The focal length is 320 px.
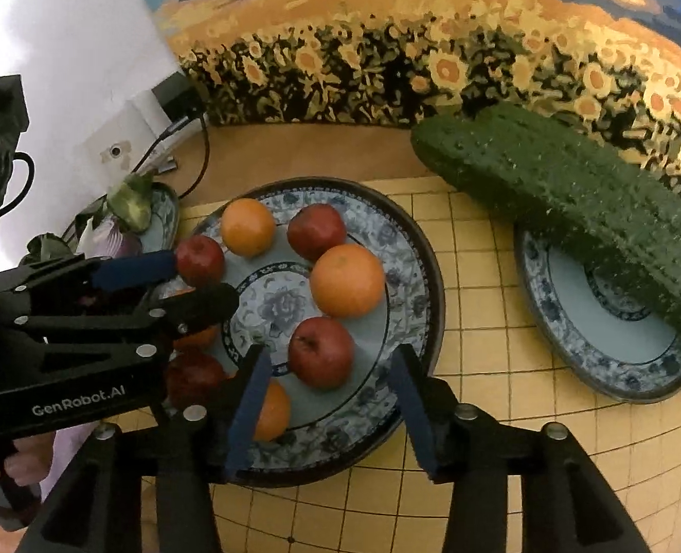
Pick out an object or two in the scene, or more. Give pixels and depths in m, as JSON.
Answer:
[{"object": "apple", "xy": [322, 352], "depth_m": 0.124}]

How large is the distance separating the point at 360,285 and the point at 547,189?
0.09 metres

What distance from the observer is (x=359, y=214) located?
0.595 feet

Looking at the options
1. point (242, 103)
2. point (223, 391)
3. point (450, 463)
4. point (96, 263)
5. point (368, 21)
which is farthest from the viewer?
point (242, 103)

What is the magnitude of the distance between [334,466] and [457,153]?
15.0cm

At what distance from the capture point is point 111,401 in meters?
0.08

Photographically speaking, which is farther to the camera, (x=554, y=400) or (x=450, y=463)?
(x=554, y=400)

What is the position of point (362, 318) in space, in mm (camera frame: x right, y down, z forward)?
(11, 21, 155)

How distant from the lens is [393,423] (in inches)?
4.52

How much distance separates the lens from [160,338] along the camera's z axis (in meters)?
0.10

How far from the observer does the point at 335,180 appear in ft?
0.62

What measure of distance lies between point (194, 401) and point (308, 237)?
10.0 cm

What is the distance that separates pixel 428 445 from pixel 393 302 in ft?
0.29

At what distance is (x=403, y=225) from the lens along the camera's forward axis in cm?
16.2

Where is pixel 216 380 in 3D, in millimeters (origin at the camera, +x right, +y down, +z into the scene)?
(-59, 50, 137)

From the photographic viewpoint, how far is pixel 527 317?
13.8 cm

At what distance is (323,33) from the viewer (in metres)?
0.18

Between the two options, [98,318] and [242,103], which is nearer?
[98,318]
